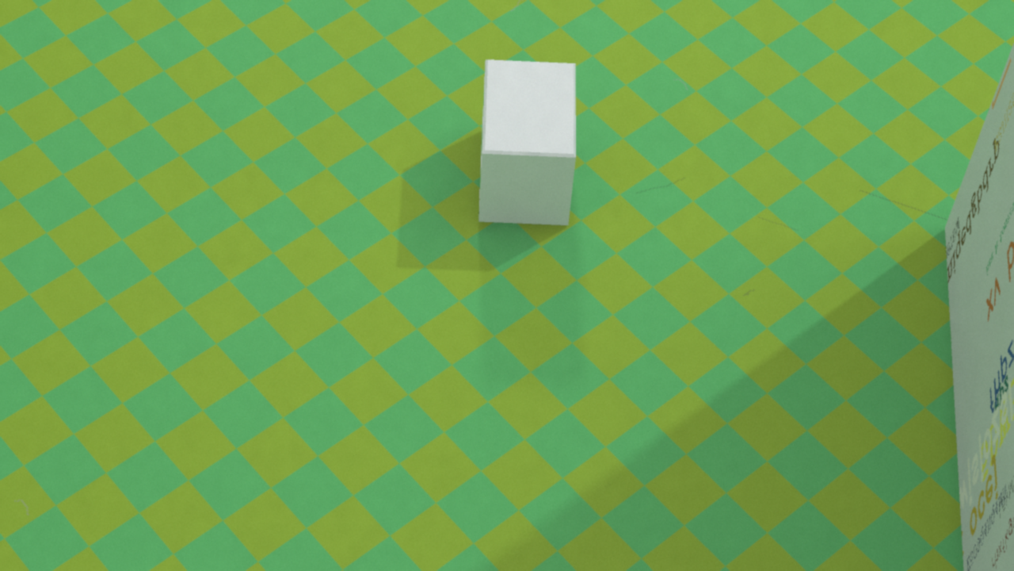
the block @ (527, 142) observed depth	673 mm.
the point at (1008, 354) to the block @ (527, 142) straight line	182 mm.
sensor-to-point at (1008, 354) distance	595 mm.
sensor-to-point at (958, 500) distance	642 mm.
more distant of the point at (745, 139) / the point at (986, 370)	The point at (745, 139).
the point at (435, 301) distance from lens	680 mm.
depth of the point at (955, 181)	723 mm.
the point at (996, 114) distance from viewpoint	644 mm.
